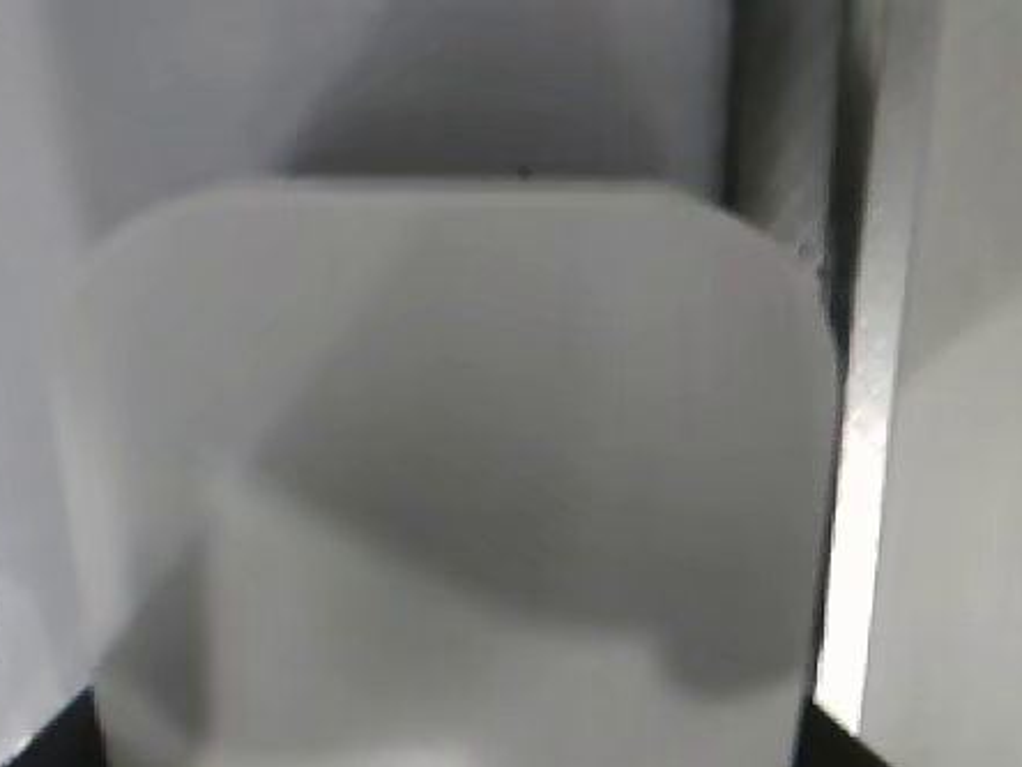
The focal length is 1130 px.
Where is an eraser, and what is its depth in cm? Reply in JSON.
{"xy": [454, 625], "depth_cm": 9.6}
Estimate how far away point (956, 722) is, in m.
0.152
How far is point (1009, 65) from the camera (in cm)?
11.2
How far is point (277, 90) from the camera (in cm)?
11.0
